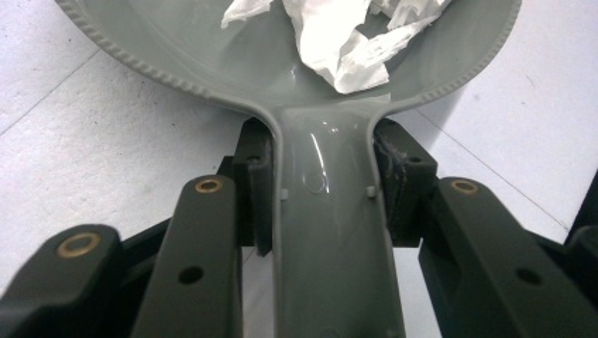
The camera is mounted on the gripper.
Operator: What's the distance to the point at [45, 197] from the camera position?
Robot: approx. 101 millimeters
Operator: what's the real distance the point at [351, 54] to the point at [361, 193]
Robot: approx. 57 millimeters
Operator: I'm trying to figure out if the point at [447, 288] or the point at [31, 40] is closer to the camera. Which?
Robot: the point at [447, 288]
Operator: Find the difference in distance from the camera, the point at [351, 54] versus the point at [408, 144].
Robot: approx. 25 millimeters
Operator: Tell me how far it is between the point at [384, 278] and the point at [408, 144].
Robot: approx. 38 millimeters
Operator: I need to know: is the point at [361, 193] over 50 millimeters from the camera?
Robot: yes
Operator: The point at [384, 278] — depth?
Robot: approx. 79 millimeters
